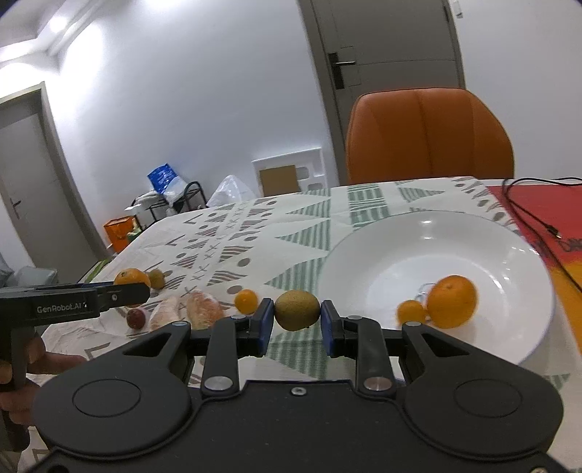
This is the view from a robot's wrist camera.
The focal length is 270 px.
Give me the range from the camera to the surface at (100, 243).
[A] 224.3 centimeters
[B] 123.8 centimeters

[A]

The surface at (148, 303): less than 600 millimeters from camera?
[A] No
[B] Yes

[B]

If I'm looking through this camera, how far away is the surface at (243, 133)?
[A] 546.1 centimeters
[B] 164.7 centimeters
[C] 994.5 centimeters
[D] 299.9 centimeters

[B]

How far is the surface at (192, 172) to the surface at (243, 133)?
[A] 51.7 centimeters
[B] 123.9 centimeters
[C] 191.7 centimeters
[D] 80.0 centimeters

[A]

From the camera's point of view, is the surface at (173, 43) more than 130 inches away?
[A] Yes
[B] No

[B]

